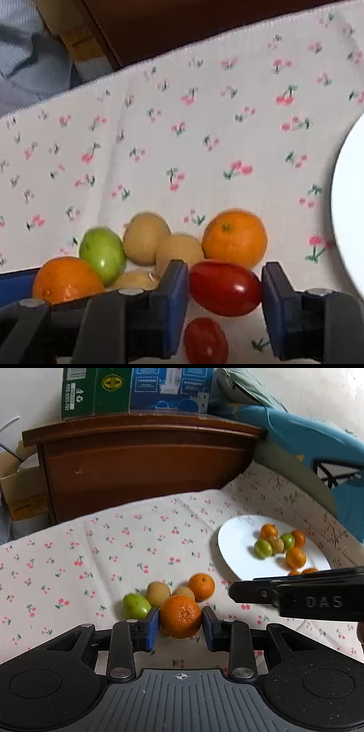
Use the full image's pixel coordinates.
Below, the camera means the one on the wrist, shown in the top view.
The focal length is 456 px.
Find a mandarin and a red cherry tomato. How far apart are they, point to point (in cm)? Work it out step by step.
Mandarin: at (234, 238), depth ~ 21.5 cm
Red cherry tomato: at (224, 287), depth ~ 14.5 cm
Difference across the image ~ 0.7 cm
Depth difference = 21.5 - 14.5 = 7.0 cm
Straight-line distance = sqrt(difference across the image**2 + depth difference**2) = sqrt(0.7**2 + 7.0**2) = 7.0 cm
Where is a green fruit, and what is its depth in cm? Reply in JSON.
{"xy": [101, 249], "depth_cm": 23.9}
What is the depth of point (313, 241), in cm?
22.5
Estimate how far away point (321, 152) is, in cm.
26.3
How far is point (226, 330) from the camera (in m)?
0.21
